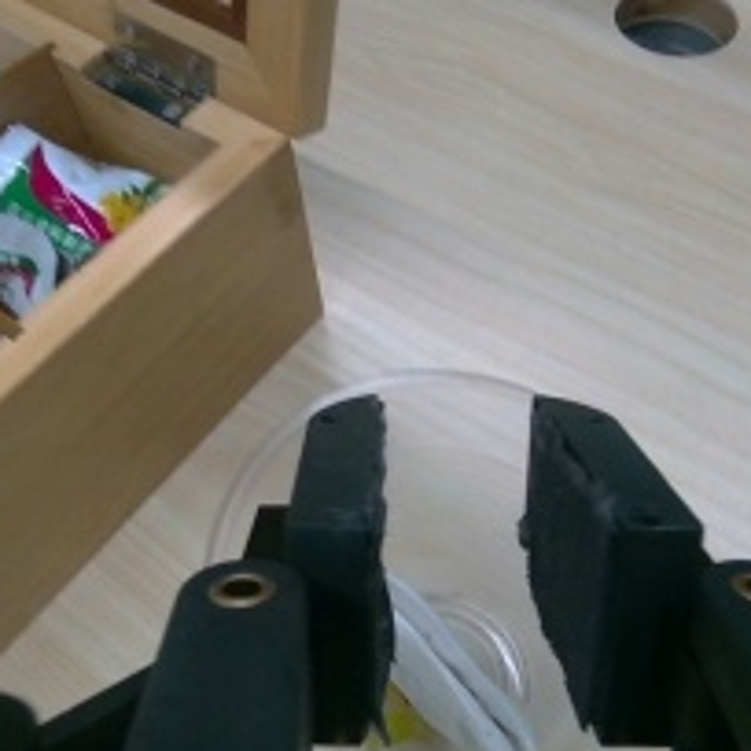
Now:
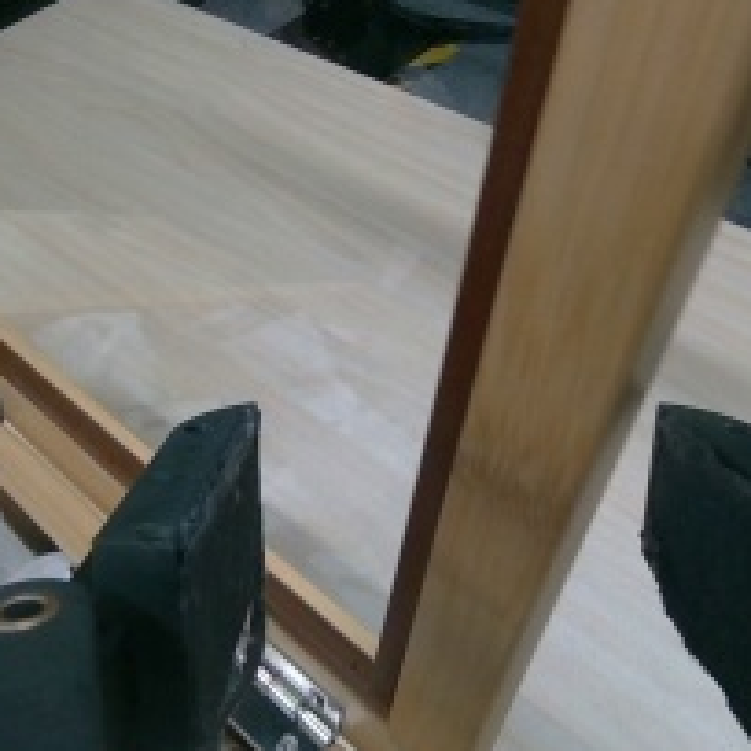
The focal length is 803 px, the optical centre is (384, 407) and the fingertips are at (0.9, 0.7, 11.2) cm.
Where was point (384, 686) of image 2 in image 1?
[238, 11]
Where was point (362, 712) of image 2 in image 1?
[225, 41]
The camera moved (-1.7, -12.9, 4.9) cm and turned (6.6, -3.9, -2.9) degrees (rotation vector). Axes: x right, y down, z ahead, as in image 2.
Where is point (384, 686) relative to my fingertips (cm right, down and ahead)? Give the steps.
Match in image 1: (238, 11)
Lens distortion: small
Without the rotation = (238, 11) rotated by (-6.6, 3.9, 2.9) degrees = (316, 118)
Shift in y = 118 - 686 = -568 px
Pixels from centre = 118 - 407 = -289 px
Depth = (focal length * move down - pixels from centre * move ahead) / shift = (803 * (-12.9) - (-289) * 4.9) / (-568) = (-10358.7 - (-1416.1)) / (-568) = -8942.6 / (-568) = 15.7 cm
Right of the camera = (x - centre x) * depth / focal length = (384 - 384) * 15.7 / 803 = 0.0 cm
Down from the camera = (y - centre y) * depth / focal length = (686 - 407) * 15.7 / 803 = 5.5 cm
Offset = (right, down, depth) - fingertips = (0.0, 5.5, 15.7) - (0.9, 0.7, 11.2) = (-0.9, 4.8, 4.5) cm
Between the fingers? no
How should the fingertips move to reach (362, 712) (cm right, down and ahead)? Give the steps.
Match in image 1: (225, 41)
Lens distortion: small
Without the rotation = (225, 41) rotated by (-6.6, 3.9, 2.9) degrees = (302, 145)
Shift in y = 145 - 712 = -567 px
Pixels from centre = 145 - 407 = -262 px
Depth = (focal length * move down - pixels from centre * move ahead) / shift = (803 * (-12.9) - (-262) * 4.9) / (-567) = (-10358.7 - (-1283.8)) / (-567) = -9074.9 / (-567) = 16.0 cm
Right of the camera = (x - centre x) * depth / focal length = (362 - 384) * 16.0 / 803 = -0.4 cm
Down from the camera = (y - centre y) * depth / focal length = (712 - 407) * 16.0 / 803 = 6.1 cm
Offset = (right, down, depth) - fingertips = (-0.4, 6.1, 16.0) - (0.9, 0.7, 11.2) = (-1.3, 5.4, 4.8) cm
Between the fingers? no
